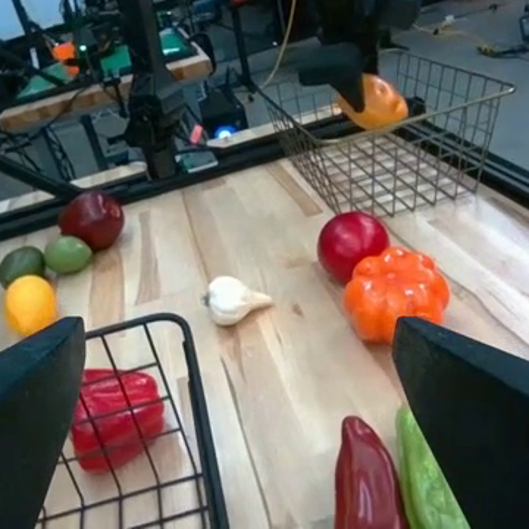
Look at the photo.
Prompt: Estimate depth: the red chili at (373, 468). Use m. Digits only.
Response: 0.277

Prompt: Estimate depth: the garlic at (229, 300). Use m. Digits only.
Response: 0.445

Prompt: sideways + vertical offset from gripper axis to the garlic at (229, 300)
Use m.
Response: right by 0.012 / down by 0.136

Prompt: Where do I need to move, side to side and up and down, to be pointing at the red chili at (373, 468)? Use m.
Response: right by 0.088 / down by 0.156

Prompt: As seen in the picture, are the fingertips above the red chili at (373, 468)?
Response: yes

